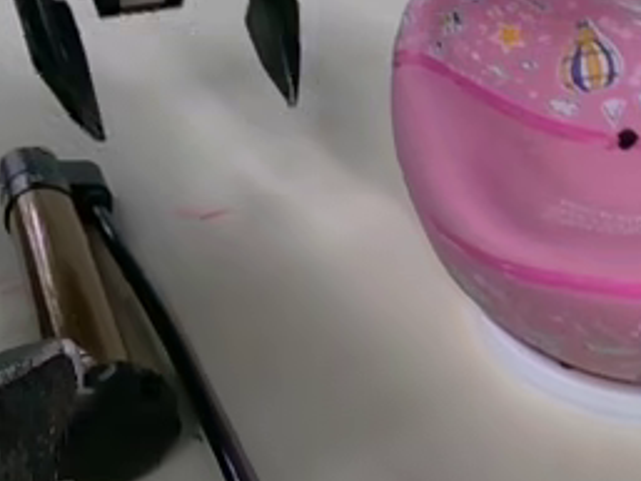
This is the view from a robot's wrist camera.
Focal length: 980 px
Give the depth of pixel column 303, row 130 relative to the camera.
(A) 45.9 centimetres (B) 20.9 centimetres (C) 9.5 centimetres
-> A
So how far away from us is pixel column 230, row 382 in this picture?
(A) 55.2 centimetres (B) 94.5 centimetres (C) 32.2 centimetres
-> C
In the actual world, pixel column 138, row 422 is how far from pixel column 128, row 320?
(A) 2.6 centimetres (B) 4.3 centimetres
-> B
At what distance from the camera does pixel column 128, row 320 appear?
(A) 31.8 centimetres (B) 21.1 centimetres
-> A
the depth at pixel column 385, row 362?
(A) 108.5 centimetres (B) 32.9 centimetres (C) 72.9 centimetres (D) 49.0 centimetres
-> B
Is pixel column 103, row 255 more in the foreground than pixel column 495, row 170?
(A) No (B) Yes
-> A
Quick one: depth of pixel column 138, row 422?
(A) 28.6 centimetres (B) 50.4 centimetres
-> A
